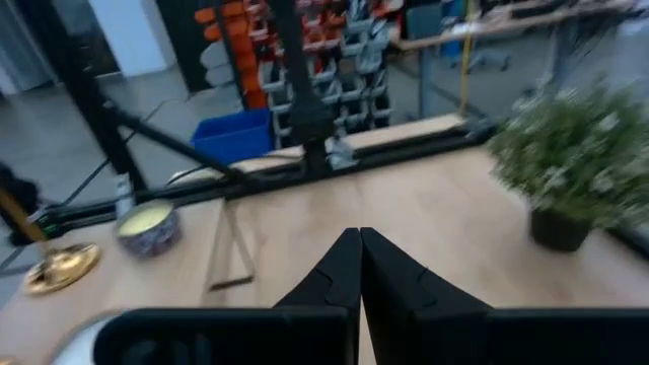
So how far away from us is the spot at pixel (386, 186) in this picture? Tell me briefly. About 64.4 centimeters.
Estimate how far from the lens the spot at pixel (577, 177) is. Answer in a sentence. I'd estimate 33.4 centimeters.
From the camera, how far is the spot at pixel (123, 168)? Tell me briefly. 61.0 centimeters, roughly.
